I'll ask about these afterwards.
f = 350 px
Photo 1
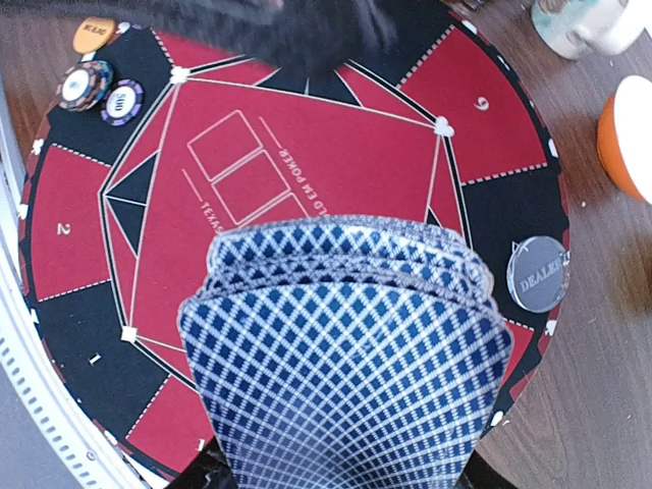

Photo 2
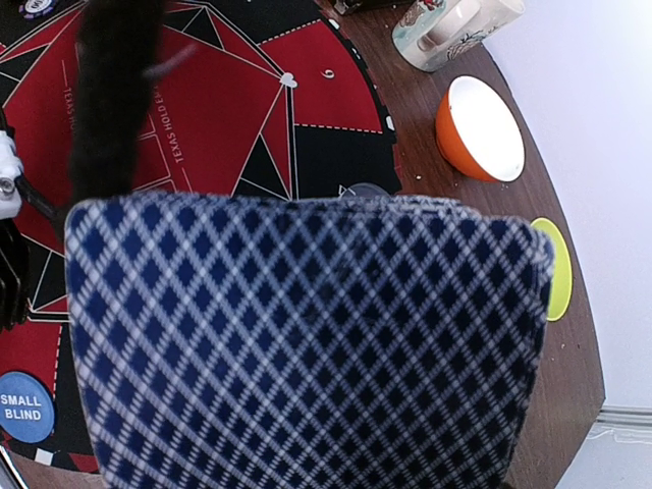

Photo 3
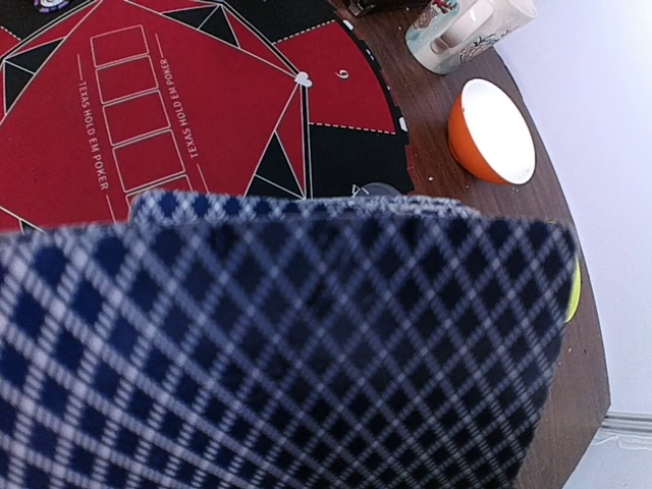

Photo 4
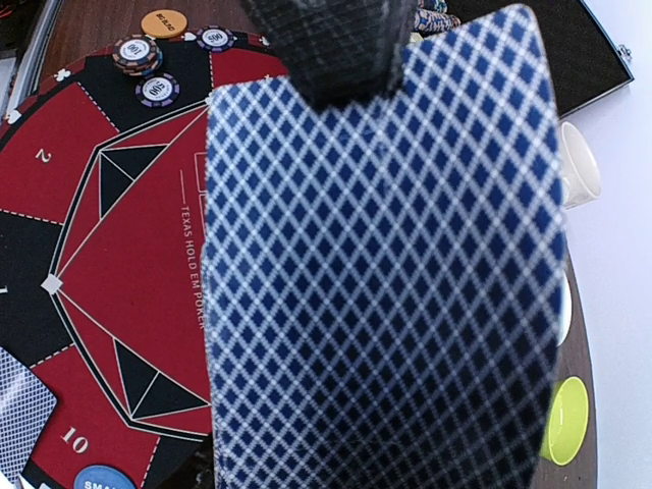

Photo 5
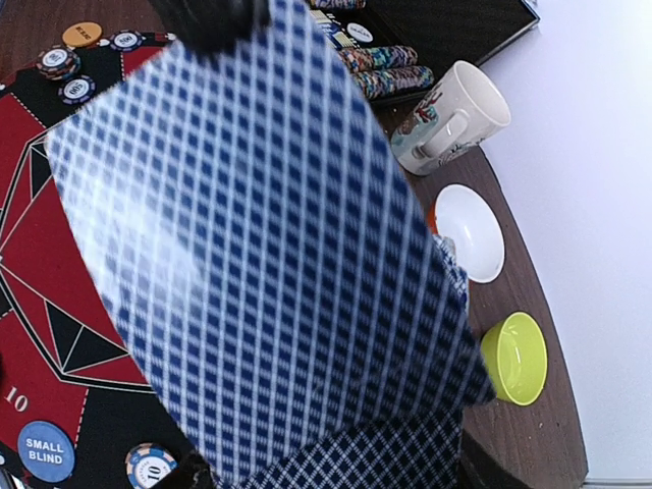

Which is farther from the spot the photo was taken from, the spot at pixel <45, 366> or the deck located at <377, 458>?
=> I think the spot at pixel <45, 366>.
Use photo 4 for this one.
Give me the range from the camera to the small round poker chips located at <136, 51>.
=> Looks like 9.1 inches.
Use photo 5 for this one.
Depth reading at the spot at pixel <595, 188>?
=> Estimated at 16.2 inches.
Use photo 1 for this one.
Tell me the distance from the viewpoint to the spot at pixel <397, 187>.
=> I'd estimate 9.5 inches.
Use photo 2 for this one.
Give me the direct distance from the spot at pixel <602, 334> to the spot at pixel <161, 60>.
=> approx 28.5 inches
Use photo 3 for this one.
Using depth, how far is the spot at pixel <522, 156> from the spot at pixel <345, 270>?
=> Roughly 14.6 inches.
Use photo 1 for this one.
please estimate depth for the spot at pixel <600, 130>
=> Close to 8.9 inches.
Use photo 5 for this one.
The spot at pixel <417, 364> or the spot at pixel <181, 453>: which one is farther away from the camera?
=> The spot at pixel <181, 453> is further away.
